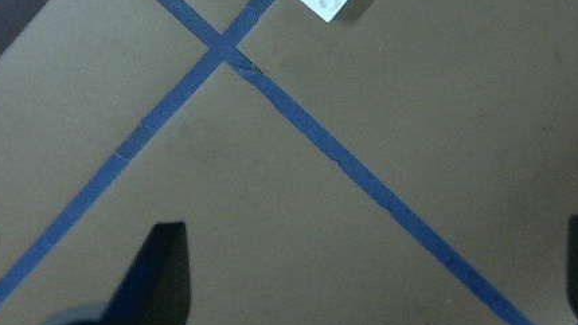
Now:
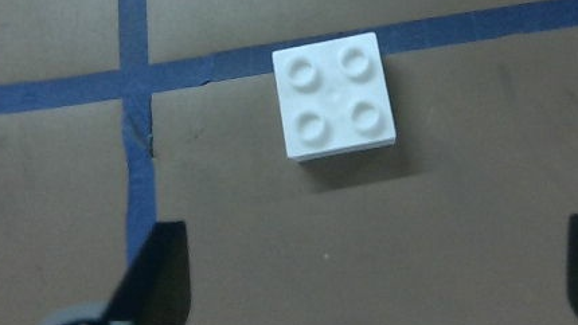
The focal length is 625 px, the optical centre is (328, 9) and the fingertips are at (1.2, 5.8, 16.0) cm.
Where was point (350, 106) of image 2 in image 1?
out of view
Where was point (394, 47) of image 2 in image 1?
out of view
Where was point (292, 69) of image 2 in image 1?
out of view
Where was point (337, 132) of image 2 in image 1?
out of view
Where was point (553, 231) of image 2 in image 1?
out of view
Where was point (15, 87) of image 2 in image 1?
[167, 98]
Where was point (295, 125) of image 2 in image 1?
[319, 6]
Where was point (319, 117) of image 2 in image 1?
out of view
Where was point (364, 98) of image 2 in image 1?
out of view
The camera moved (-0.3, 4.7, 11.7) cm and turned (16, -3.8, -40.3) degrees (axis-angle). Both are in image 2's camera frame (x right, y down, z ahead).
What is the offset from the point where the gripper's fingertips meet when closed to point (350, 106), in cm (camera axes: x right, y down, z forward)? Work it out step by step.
In image 1: out of view, so can't triangulate
Estimated depth ≈ 17.9 cm
Right of the camera = (x - centre x) × depth / focal length = (350 - 328) × 17.9 / 625 = 0.6 cm
Down from the camera = (y - centre y) × depth / focal length = (106 - 9) × 17.9 / 625 = 2.8 cm
Offset = (right, down, depth) - fingertips = (0.6, 2.8, 17.9) - (1.2, 5.8, 16.0) = (-0.6, -3.0, 1.9) cm
Between the fingers? no
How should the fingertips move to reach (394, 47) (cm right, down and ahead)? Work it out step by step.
In image 1: out of view, so can't triangulate
Estimated depth ≈ 20.4 cm
Right of the camera = (x - centre x) × depth / focal length = (394 - 328) × 20.4 / 625 = 2.2 cm
Down from the camera = (y - centre y) × depth / focal length = (47 - 9) × 20.4 / 625 = 1.2 cm
Offset = (right, down, depth) - fingertips = (2.2, 1.2, 20.4) - (1.2, 5.8, 16.0) = (1.0, -4.6, 4.4) cm
Between the fingers? no
